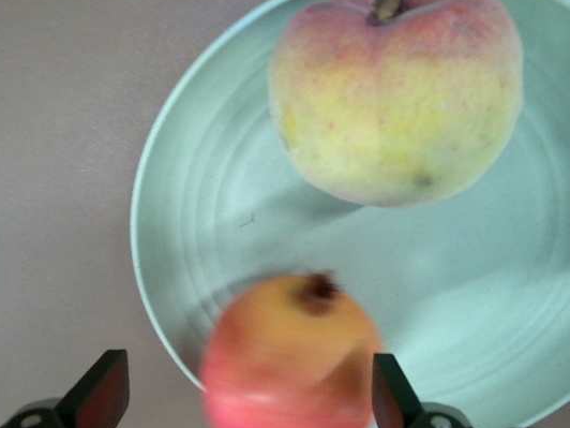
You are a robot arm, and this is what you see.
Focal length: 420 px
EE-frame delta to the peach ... Right: 4.3cm, up: 9.8cm, back: 3.6cm.
